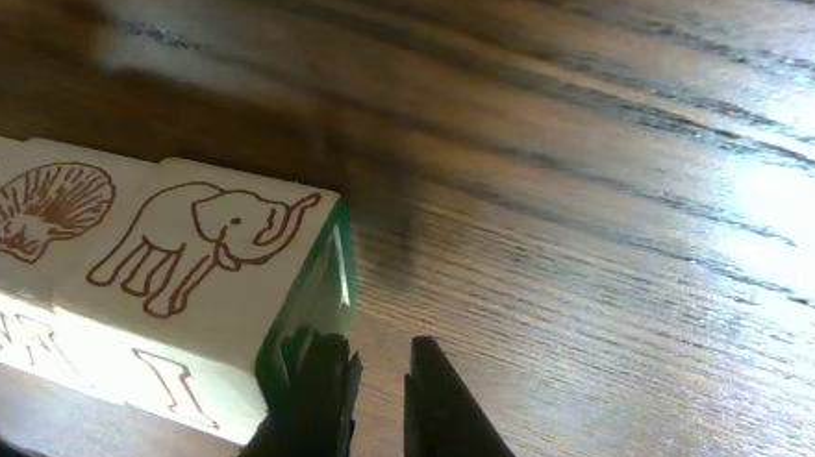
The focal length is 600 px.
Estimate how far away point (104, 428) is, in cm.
22.7
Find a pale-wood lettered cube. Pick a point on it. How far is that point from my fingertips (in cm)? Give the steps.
Where the fingertips would meet: pixel (373, 364), depth: about 9.5 cm
Pale-wood lettered cube: pixel (180, 287), depth: about 8.0 cm
Forward = object depth - fingertip depth = 8.0 - 9.5 = -1.5 cm
Right of the fingertips: about -2.6 cm
Down from the fingertips: about -1.6 cm
Distance = sqrt(forward^2 + right^2 + down^2) = sqrt((-1.5)^2 + (-2.6)^2 + (-1.6)^2) = 3.4 cm
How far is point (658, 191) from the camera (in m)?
0.069
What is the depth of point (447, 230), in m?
0.086
